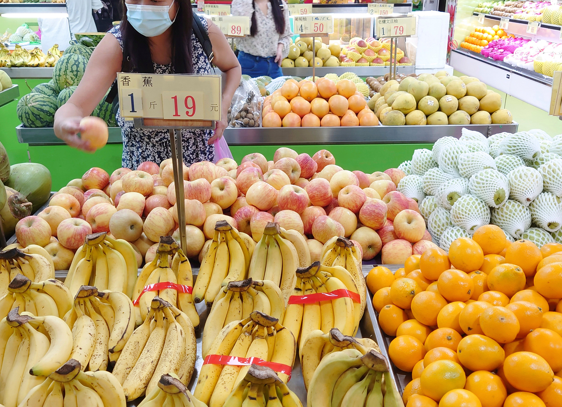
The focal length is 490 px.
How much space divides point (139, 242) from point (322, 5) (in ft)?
17.7

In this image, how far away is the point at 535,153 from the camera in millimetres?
2058

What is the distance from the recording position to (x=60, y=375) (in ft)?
3.20

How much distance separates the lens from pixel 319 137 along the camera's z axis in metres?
3.40

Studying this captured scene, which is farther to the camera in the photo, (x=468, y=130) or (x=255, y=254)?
(x=468, y=130)

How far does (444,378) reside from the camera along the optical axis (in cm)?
107

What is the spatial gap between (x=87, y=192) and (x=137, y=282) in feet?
2.53

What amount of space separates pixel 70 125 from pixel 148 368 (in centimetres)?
75

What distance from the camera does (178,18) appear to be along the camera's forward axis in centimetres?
229

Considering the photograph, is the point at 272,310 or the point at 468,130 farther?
the point at 468,130

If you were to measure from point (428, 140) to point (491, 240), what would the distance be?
2077mm

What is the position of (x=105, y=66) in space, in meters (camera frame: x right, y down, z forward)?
(-0.81, -0.63, 2.28)

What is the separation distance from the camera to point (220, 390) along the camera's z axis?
109 cm

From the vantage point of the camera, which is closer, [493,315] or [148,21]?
[493,315]

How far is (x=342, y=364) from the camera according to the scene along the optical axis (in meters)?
1.00

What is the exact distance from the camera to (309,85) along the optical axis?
353cm

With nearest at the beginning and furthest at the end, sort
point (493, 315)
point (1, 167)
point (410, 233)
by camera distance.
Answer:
1. point (493, 315)
2. point (410, 233)
3. point (1, 167)

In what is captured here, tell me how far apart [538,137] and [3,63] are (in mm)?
5853

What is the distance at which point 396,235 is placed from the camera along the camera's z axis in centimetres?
196

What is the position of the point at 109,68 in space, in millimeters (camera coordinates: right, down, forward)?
(-800, -632, 2305)

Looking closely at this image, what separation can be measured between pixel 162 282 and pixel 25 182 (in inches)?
51.3

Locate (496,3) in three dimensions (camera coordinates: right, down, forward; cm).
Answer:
(370, -343, 838)

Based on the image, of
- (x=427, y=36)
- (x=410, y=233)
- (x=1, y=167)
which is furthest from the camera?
(x=427, y=36)
